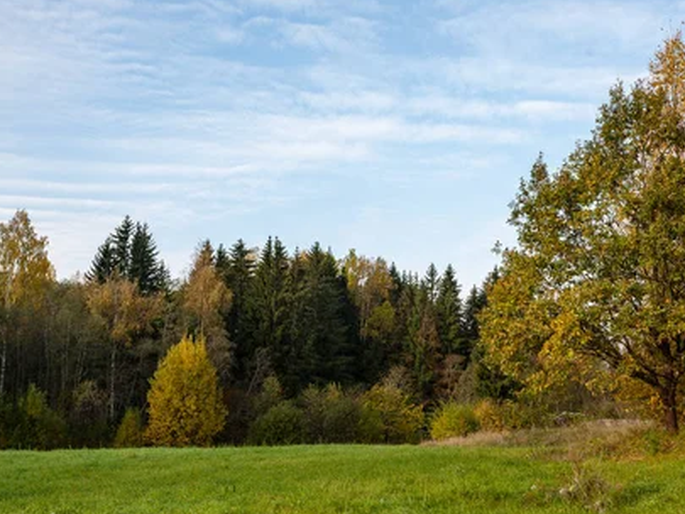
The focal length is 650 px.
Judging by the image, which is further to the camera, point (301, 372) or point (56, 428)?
point (301, 372)

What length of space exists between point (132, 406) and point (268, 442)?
479 inches

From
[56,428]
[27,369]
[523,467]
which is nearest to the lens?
[523,467]

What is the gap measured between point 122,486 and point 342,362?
5561cm

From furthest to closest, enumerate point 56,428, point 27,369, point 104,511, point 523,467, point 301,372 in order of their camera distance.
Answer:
1. point 301,372
2. point 27,369
3. point 56,428
4. point 523,467
5. point 104,511

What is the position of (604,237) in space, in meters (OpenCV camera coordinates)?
(7.11, -0.52, 17.24)

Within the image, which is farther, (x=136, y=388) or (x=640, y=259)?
(x=136, y=388)

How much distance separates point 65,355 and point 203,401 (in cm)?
1366

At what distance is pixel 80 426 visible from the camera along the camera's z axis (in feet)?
160

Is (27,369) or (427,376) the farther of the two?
(427,376)

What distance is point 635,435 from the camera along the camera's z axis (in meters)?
18.6

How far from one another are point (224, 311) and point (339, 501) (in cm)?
5221

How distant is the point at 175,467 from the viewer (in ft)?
61.8

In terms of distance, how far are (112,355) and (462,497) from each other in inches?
1860

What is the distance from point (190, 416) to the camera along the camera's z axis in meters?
46.2

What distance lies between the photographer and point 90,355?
54281 mm

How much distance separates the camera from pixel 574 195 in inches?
728

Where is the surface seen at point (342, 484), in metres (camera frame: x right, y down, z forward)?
(0.00, 5.02, 14.14)

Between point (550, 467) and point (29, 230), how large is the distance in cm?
4597

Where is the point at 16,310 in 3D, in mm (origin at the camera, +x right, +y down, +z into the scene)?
(-23782, 3971, 49129)

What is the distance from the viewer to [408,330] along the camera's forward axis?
250 feet

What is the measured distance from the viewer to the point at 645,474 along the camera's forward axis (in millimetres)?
13325

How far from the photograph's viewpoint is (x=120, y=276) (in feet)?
217
